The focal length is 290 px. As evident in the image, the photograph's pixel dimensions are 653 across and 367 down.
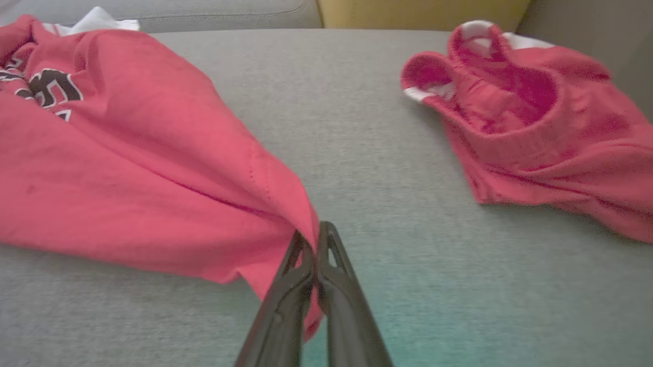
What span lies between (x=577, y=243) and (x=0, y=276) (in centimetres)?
29.5

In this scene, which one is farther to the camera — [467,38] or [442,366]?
[467,38]

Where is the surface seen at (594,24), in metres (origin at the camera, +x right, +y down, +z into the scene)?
(0.345, -0.205, 0.383)

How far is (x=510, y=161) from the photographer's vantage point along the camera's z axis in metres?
0.15

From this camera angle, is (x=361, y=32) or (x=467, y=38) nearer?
(x=467, y=38)

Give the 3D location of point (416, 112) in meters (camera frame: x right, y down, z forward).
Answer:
(0.066, -0.051, 0.219)

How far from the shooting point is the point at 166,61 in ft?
0.49

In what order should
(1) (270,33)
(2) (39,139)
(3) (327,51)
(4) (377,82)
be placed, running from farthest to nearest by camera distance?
(1) (270,33) → (3) (327,51) → (4) (377,82) → (2) (39,139)

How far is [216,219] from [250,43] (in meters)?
0.23

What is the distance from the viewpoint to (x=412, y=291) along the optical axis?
5.22 inches

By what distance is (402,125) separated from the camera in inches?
8.21

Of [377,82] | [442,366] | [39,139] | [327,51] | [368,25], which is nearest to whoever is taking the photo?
[442,366]

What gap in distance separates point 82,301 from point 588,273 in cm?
24.5

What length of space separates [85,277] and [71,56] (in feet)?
0.50

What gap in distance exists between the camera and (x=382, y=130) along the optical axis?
0.20m

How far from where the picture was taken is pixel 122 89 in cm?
13.4

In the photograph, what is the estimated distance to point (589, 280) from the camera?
143 millimetres

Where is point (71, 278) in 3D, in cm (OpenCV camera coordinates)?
(-11.9, 4.4, 12.1)

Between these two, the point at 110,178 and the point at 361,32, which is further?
the point at 361,32

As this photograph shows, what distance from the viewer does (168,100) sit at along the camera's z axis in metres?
0.13

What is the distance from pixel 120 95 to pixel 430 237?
16.9cm

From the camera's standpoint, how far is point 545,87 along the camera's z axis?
0.532ft

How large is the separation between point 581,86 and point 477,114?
0.325 ft
